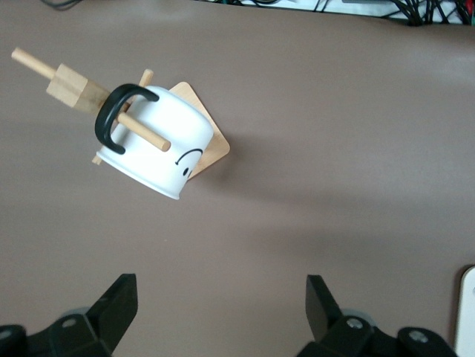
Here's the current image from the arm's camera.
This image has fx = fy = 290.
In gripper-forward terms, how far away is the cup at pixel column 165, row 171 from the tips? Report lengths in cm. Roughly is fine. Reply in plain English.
Measured along the approach axis, the fingertips are short of the cup at pixel column 165, row 171 by 12 centimetres.
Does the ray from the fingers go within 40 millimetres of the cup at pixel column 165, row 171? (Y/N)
N
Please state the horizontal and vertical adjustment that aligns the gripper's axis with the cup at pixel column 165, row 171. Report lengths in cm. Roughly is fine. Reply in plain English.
The sideways and vertical offset from the gripper's axis to the cup at pixel column 165, row 171 is 6 centimetres to the left and 6 centimetres up.
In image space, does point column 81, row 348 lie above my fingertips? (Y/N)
N.
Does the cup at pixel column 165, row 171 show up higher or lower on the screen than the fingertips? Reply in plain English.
In the shot, the cup at pixel column 165, row 171 appears higher than the fingertips.
